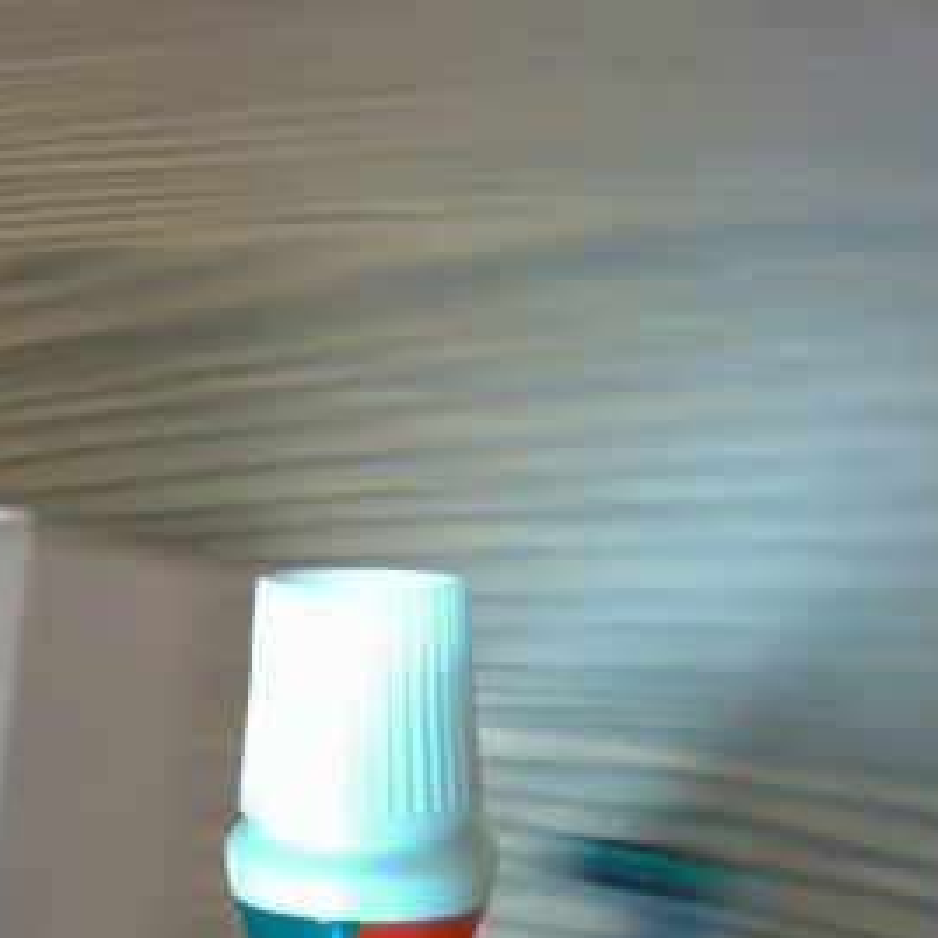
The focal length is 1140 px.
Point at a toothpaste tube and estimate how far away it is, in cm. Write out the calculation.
Pixel: (365, 859)
Endpoints: (243, 915), (481, 915)
Size in pixels = 481 - 243 = 238 px
Physical size ~ 1.7 cm
Depth = focal length * physical size / size in pixels = 1140 * 1.7 / 238 = 8.1 cm
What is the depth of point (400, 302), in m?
0.279
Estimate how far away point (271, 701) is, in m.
0.083
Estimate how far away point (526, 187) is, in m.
0.270
